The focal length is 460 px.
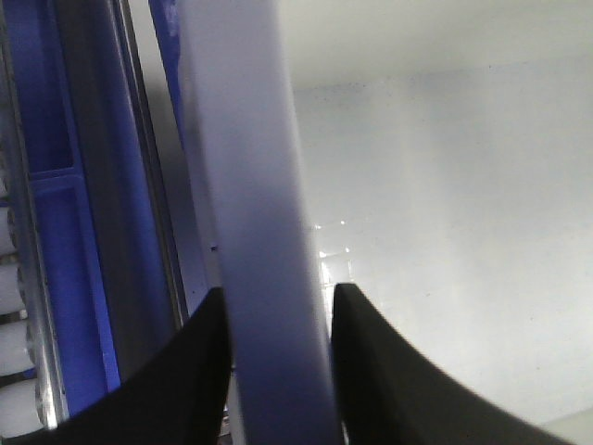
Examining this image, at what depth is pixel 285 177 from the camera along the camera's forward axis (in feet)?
0.288

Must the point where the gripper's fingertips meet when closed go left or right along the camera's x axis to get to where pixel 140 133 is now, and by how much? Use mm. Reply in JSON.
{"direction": "left", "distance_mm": 87}

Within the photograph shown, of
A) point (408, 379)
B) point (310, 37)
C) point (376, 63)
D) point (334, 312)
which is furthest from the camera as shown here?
point (376, 63)

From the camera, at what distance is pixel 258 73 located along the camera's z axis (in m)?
0.088

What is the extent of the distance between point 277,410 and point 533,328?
28.9cm

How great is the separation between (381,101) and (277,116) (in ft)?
0.784

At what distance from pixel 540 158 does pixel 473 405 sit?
1.026 ft

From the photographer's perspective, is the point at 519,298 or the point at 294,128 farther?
the point at 519,298

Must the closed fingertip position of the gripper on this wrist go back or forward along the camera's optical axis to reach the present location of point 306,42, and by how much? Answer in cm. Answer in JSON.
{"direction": "forward", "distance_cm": 11.3}

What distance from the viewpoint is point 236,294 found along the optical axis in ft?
0.288

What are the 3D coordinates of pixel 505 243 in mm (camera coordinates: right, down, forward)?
(151, 28, 317)

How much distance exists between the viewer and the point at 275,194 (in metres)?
0.088

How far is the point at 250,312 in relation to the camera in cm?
8.8

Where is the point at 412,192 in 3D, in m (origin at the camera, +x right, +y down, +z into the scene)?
(0.085, -0.007, 0.307)

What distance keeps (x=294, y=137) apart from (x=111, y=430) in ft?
0.185

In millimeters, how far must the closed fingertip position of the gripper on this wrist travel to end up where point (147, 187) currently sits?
168

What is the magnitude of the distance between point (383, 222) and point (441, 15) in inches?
5.02

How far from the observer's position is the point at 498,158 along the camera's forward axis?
1.064 ft

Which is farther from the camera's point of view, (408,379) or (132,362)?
(132,362)

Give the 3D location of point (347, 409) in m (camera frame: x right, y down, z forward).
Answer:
(0.014, 0.047, 0.105)

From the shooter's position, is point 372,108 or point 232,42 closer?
point 232,42

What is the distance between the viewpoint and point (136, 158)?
10.59 inches

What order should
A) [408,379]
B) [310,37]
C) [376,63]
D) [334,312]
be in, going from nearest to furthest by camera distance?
[408,379], [334,312], [310,37], [376,63]

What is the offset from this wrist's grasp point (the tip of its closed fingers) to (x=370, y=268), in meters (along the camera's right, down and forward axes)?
(0.055, 0.013, 0.177)

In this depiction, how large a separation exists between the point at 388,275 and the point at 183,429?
9.85 inches

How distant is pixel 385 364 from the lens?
0.081m

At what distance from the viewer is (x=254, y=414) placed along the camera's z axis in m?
0.085
